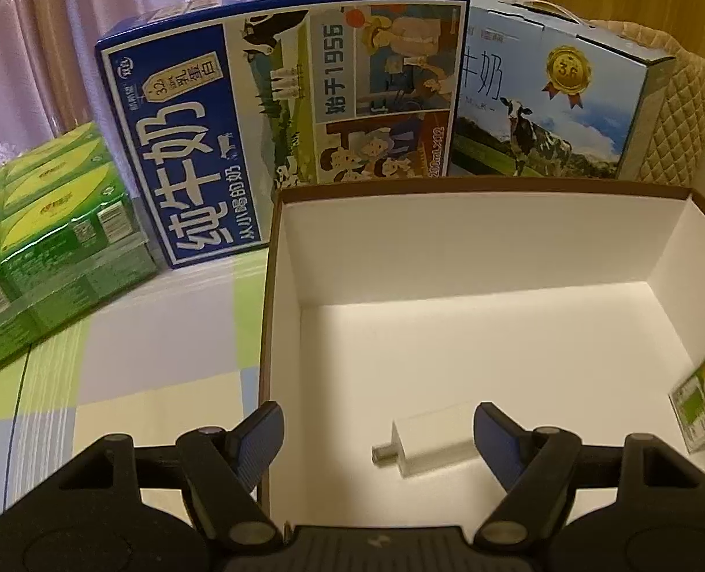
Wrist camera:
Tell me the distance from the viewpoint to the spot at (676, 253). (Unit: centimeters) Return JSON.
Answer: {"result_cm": 30.8}
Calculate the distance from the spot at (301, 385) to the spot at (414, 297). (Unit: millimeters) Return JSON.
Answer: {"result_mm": 117}
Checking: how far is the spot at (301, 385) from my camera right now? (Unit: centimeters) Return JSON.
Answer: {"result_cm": 29.9}
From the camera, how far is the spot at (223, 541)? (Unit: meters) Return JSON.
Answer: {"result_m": 0.056}
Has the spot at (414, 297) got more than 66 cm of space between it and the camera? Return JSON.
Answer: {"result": false}
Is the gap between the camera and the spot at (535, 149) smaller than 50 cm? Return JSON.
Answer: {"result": true}
